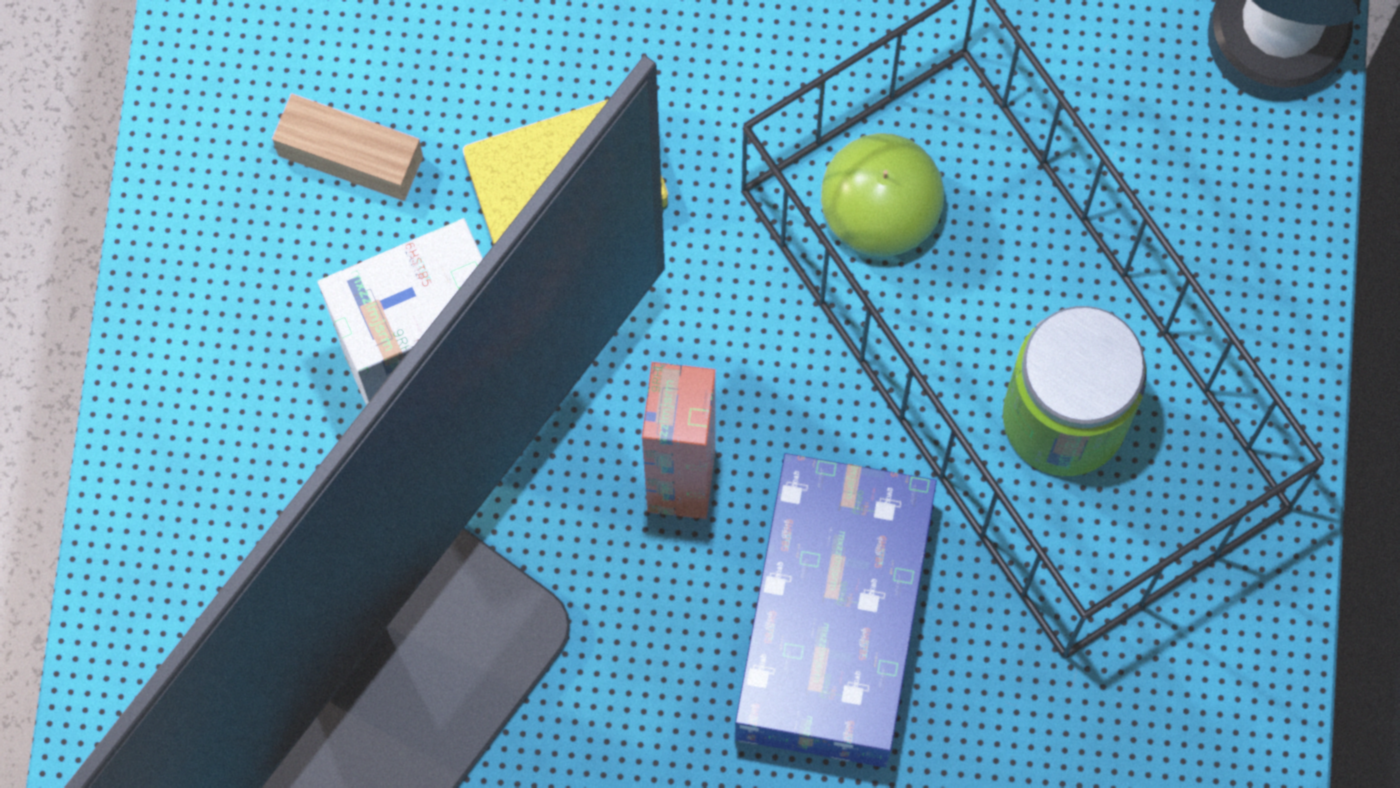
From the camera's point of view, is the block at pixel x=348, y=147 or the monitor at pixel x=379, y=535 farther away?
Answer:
block
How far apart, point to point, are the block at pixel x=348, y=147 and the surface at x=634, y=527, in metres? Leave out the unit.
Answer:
0.30
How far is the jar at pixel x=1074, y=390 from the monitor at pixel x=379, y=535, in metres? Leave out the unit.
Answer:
0.44
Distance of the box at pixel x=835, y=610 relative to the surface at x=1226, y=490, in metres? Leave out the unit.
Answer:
0.27
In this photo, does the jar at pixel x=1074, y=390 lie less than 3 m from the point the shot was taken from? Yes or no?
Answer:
Yes.
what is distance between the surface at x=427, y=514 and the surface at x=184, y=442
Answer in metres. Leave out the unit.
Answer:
0.28
